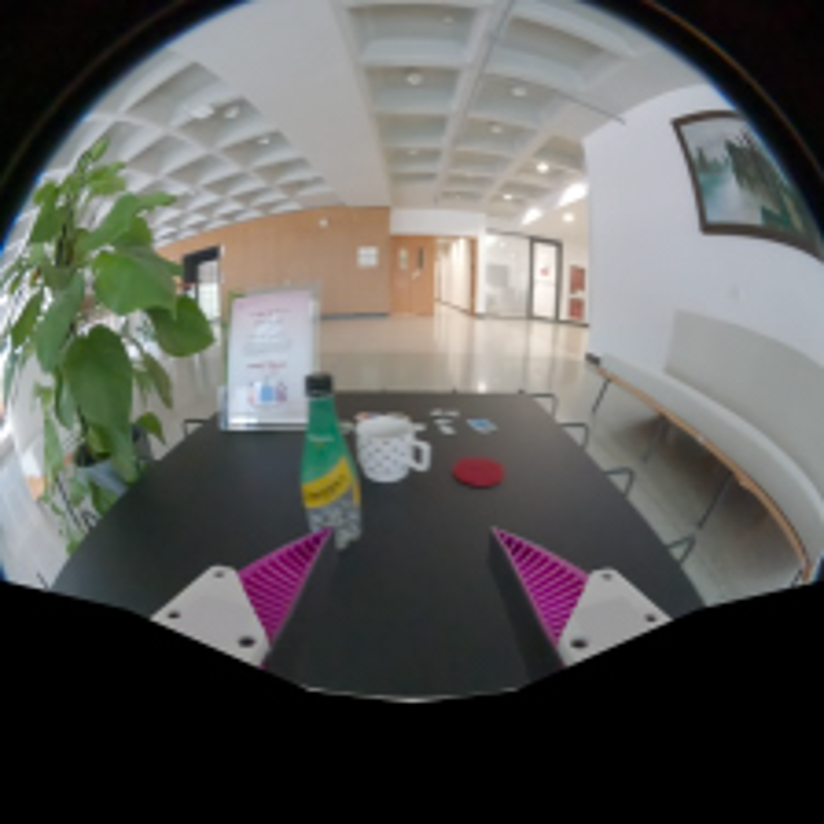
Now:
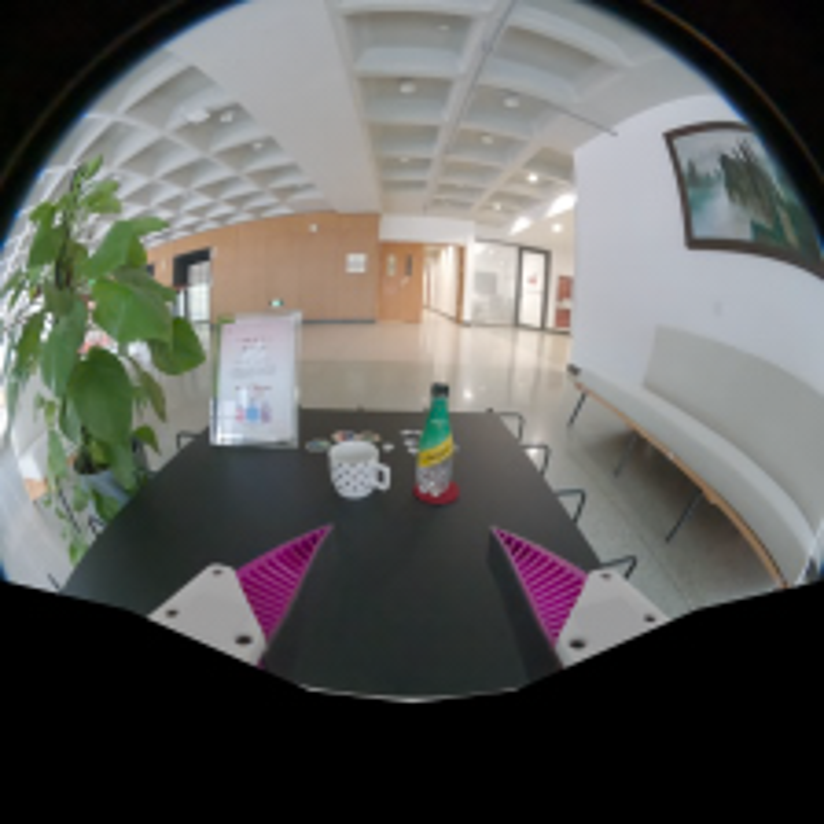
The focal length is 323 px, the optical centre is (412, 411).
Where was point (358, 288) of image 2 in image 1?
[370, 282]
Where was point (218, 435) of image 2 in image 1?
[229, 420]
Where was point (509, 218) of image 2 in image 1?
[520, 209]
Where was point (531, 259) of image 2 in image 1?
[542, 251]
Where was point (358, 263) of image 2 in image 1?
[369, 256]
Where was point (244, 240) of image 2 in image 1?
[253, 237]
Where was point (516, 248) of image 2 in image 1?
[527, 240]
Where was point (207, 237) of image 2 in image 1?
[216, 235]
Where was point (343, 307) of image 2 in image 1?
[356, 301]
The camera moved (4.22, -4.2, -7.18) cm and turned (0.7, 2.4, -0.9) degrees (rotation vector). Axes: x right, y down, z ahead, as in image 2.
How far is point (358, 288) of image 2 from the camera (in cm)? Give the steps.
Same point in image 1: (370, 282)
Lens distortion: small
With the camera's turn undone = (370, 282) rotated by (-0.7, -2.4, 0.9) degrees = (358, 285)
Disparity in y = 285 - 288 = -3 px, too small to triangulate
Depth by eye ≈ 710.5 cm
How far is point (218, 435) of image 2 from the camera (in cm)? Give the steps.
Same point in image 1: (229, 420)
Lens distortion: too large to triangulate
Depth by eye ≈ 71.9 cm
